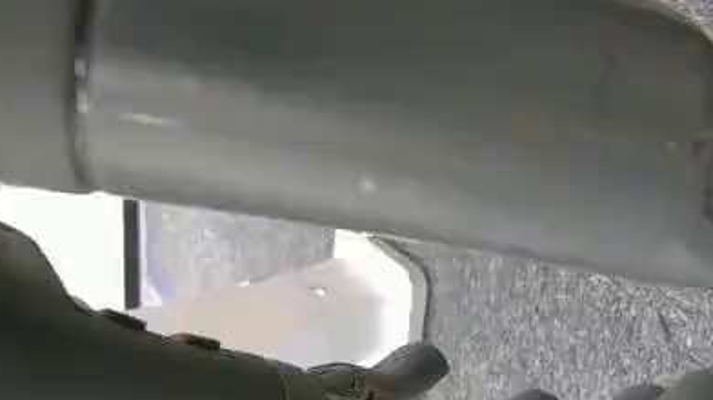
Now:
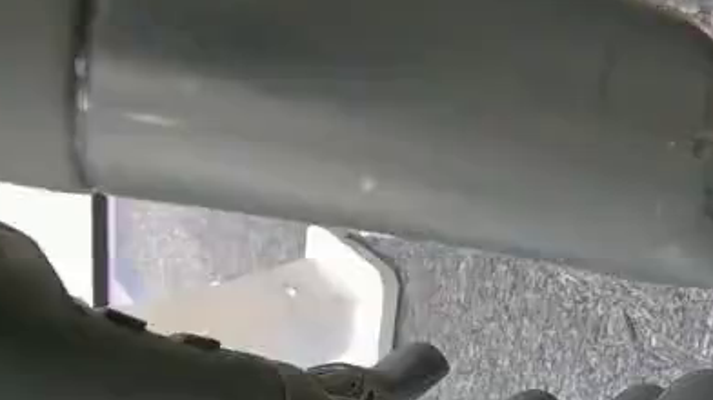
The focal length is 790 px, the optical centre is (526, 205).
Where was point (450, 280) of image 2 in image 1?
[479, 281]
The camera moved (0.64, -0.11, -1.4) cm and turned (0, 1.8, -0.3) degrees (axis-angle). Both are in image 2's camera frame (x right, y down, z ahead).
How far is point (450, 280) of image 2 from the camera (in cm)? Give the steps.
Match in image 1: (479, 281)
Lens distortion: small
Corrected for the turn = (479, 281) rotated by (0, -1.8, 0.3) degrees = (454, 281)
Parallax in x = 454 − 450 = 4 px, too small to triangulate
Depth by eye ≈ 94.8 cm
